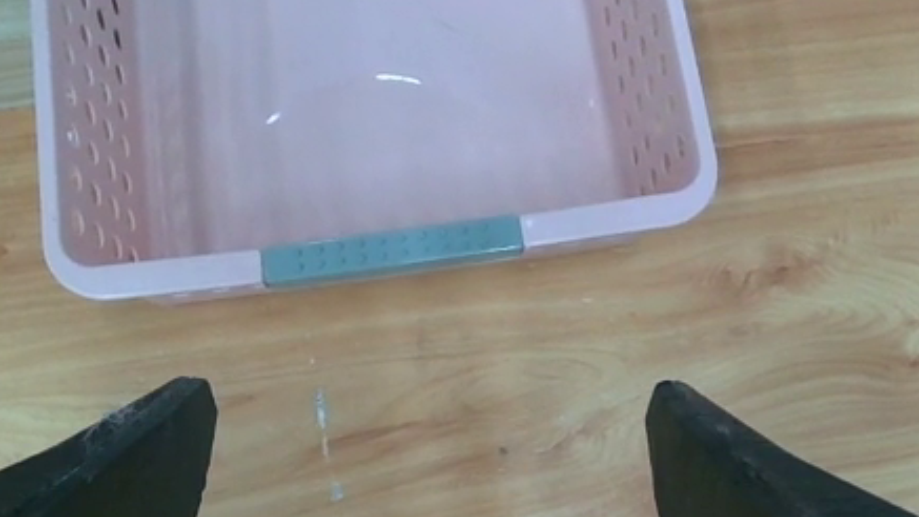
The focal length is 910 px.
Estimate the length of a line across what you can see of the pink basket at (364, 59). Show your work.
Actual size ≈ 20.8 cm
Edges: (36, 46), (685, 16)
Size in the image = √((685 − 36)² + (46 − 16)²) = 650 px
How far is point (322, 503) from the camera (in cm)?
33.9
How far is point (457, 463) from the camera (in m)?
0.344
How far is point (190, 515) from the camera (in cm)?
13.9
